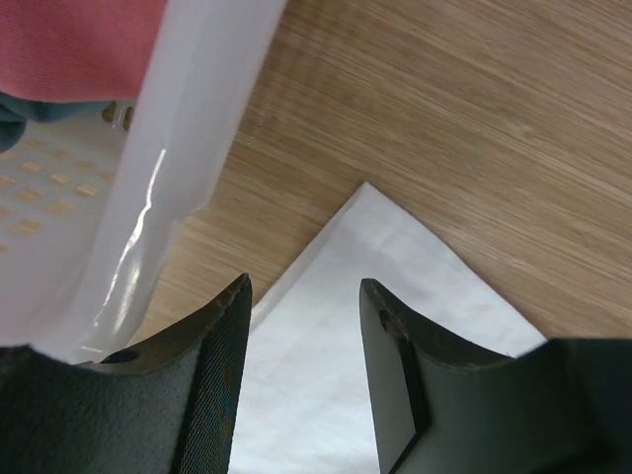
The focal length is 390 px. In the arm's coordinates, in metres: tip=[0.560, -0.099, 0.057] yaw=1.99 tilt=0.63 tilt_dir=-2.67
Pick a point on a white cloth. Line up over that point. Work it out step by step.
White cloth: at (303, 412)
Spot straight below the gripper: (311, 260)
Gap right in the image ≈ -0.005 m
Gap up in the image ≈ -0.085 m
Image right, in the arm's axes = (cos(yaw), sin(yaw)) = (cos(1.99), sin(1.99)) = (-0.407, 0.913)
Image up, in the arm's axes = (-sin(yaw), cos(yaw)) = (-0.913, -0.407)
Move = gap right × image right + gap up × image up = -0.005 × (-0.407, 0.913) + (-0.085) × (-0.913, -0.407) = (0.080, 0.030) m
New position = tip + move = (0.560, -0.099) + (0.080, 0.030) = (0.640, -0.069) m
Length of the move = √(0.080² + 0.030²) = 0.085 m
Lined up before the move (within 0.02 m)? 0.085 ≥ 0.02, so no
